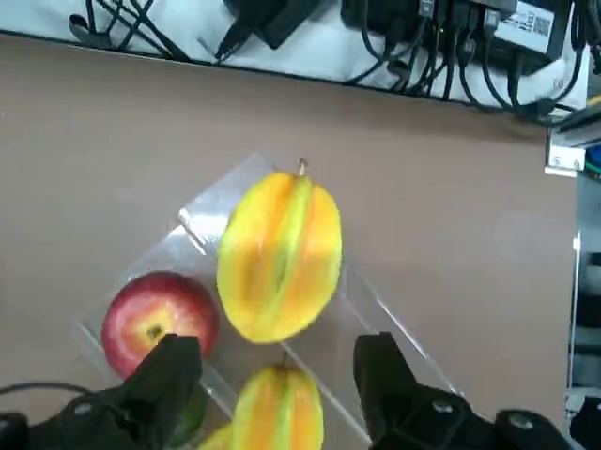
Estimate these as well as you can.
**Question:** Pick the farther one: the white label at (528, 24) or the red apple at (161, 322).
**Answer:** The white label.

